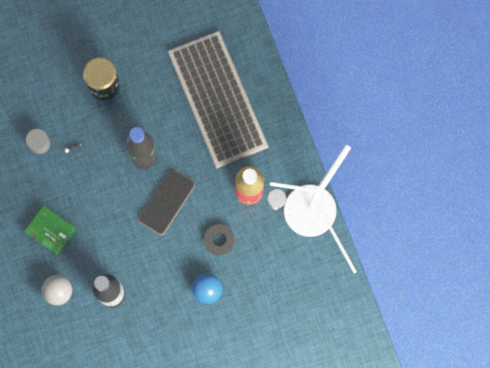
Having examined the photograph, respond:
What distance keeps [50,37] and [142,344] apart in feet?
2.471

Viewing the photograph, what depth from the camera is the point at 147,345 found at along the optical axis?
285.4 centimetres

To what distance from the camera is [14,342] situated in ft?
9.359

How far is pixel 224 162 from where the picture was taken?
114.96 inches

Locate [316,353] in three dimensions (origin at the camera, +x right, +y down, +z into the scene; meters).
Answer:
(0.161, 0.380, 2.854)

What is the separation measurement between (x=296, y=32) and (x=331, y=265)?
1.259 metres

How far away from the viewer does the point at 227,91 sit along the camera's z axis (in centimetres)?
294.8

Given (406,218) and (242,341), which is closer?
(242,341)

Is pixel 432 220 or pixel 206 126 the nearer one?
pixel 206 126

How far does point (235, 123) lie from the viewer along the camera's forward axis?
115.52 inches

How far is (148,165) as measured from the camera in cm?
290.2

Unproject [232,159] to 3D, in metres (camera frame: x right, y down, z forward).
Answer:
(-0.029, -0.057, 2.922)

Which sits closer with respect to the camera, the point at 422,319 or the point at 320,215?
the point at 320,215

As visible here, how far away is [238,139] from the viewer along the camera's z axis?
9.603 feet

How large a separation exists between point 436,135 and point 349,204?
1.139 ft

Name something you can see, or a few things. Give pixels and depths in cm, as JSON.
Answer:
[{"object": "keyboard", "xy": [217, 99], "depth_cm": 294.8}]

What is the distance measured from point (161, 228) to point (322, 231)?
0.368 meters

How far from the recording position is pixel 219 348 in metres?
2.854
